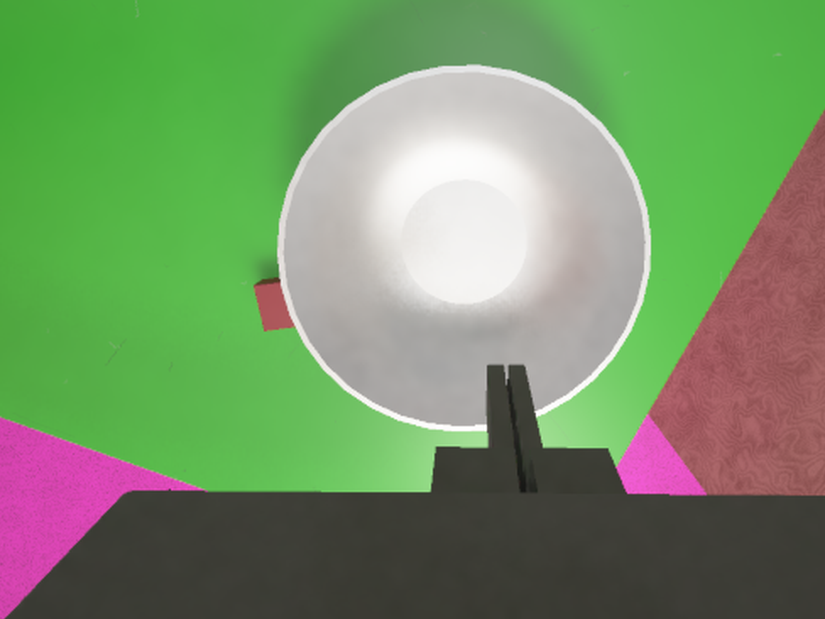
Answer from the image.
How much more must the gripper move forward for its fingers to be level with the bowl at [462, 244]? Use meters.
roughly 0.185 m
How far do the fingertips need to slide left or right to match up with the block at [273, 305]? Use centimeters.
left 12.9 cm
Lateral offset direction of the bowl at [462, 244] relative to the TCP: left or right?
left
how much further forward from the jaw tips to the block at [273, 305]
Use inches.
roughly 6.6 in
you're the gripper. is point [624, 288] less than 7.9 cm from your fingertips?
no
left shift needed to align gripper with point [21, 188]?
yes
